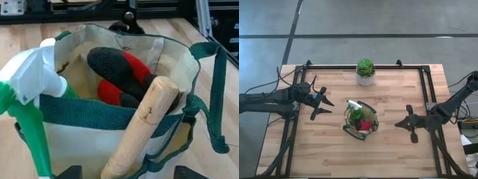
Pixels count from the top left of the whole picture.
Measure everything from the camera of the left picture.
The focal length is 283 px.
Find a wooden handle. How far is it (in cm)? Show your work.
Pixel: (140, 126)
Opposite edges: (128, 124), (150, 137)
Span in pixels = √((150 − 128)² + (137 − 124)²) = 26 px
Physical span ≈ 1.7 cm
Depth = focal length × physical span / span in pixels = 283 × 1.7 / 26 = 18.5 cm
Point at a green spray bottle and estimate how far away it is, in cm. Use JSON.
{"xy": [27, 91], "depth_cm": 16.8}
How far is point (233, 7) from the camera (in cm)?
74.9
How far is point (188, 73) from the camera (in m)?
0.250
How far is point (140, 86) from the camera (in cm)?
25.1
